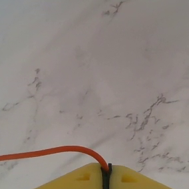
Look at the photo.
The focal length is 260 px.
> what is distance of the point at (74, 58) to the camera
Round it. Answer in a sentence.
The point at (74, 58) has a depth from the camera of 19cm.
> the point at (83, 179) further than 20cm from cam
No
> Give the depth of the point at (127, 99) relative to the camera. Round it. Answer in a sentence.
From the look of it, the point at (127, 99) is 17cm from the camera.
> Compute the depth of the point at (181, 124) in camera coordinates. Round it. Answer in a sentence.
From where the picture was taken, the point at (181, 124) is about 16cm away.
> Need depth of the point at (56, 119) from the camera. Round it. Answer in a sentence.
The estimated depth of the point at (56, 119) from the camera is 19cm.
> Depth reading at the point at (171, 138)? Round it. Answer in a sentence.
The z-distance from the camera to the point at (171, 138) is 16cm.
> How long would a straight line from the point at (56, 119) to the point at (181, 124) be? Round it. Answer in a sentence.
The distance of the point at (56, 119) from the point at (181, 124) is about 9cm.
